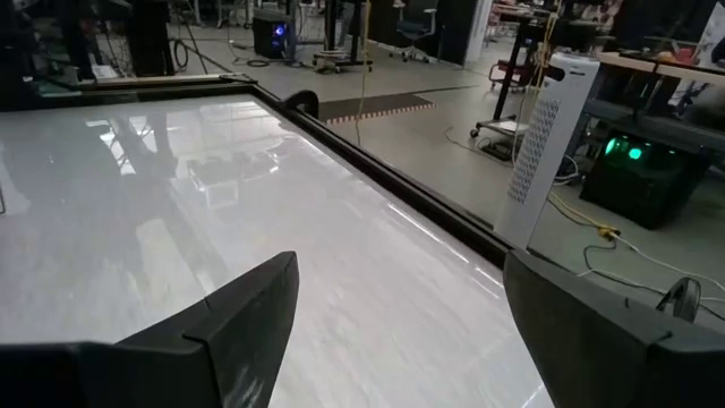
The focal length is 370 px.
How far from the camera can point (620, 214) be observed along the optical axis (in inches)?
89.40

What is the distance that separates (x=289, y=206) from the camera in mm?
407

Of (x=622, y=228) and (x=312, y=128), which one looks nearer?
(x=312, y=128)

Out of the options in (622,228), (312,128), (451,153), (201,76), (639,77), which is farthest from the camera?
(451,153)

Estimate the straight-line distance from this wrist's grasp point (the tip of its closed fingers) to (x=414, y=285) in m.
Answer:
0.220

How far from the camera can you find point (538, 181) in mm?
1468

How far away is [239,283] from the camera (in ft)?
0.270

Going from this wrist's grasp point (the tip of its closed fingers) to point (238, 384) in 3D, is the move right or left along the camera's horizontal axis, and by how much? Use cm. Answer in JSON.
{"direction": "left", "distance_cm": 3.6}

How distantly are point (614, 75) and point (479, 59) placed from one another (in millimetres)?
3268

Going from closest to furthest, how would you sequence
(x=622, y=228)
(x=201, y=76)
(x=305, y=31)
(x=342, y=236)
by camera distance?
(x=342, y=236)
(x=201, y=76)
(x=622, y=228)
(x=305, y=31)

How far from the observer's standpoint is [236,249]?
0.335 metres

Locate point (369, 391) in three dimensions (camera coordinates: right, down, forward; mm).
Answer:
(1, 117, 232)

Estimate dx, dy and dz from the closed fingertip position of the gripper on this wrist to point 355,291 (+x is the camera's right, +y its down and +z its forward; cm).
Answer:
(-2.2, 5.2, 19.7)

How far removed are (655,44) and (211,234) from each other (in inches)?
114.07

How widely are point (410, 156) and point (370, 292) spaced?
261.6 cm

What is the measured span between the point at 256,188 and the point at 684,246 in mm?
2432

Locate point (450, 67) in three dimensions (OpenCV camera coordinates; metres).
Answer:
(1.174, -2.011, 5.245)

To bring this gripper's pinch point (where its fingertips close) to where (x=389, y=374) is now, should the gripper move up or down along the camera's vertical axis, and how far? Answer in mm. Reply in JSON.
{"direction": "down", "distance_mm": 93}

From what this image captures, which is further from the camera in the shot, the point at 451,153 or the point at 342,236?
the point at 451,153

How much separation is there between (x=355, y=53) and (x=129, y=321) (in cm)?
518.4

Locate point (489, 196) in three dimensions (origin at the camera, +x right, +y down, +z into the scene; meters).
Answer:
(0.805, -0.072, 2.428)

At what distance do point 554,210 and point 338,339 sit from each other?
7.402 ft

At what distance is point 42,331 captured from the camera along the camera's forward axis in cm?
24.1

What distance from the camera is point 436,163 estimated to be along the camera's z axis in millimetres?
2803

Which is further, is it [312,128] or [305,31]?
[305,31]

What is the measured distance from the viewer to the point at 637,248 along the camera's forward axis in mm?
1923

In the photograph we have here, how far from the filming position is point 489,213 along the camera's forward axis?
2237 mm
